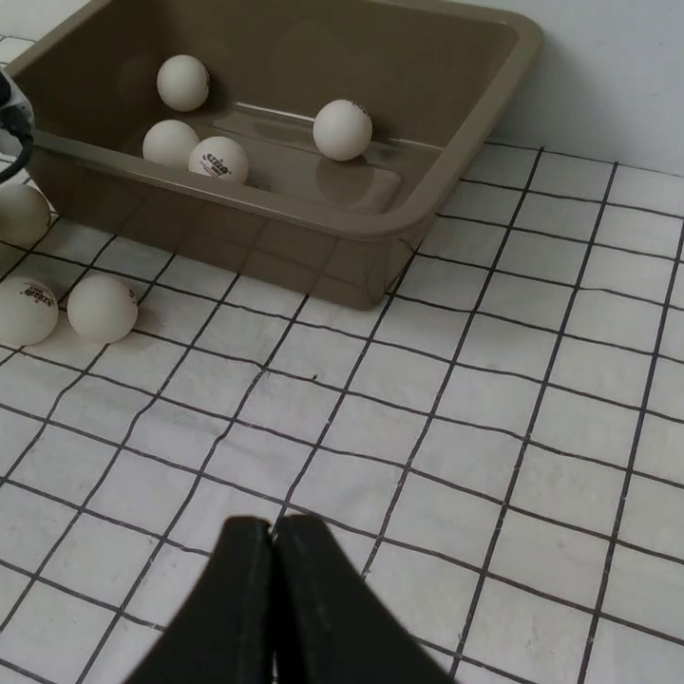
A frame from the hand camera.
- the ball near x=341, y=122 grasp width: 4.1 cm
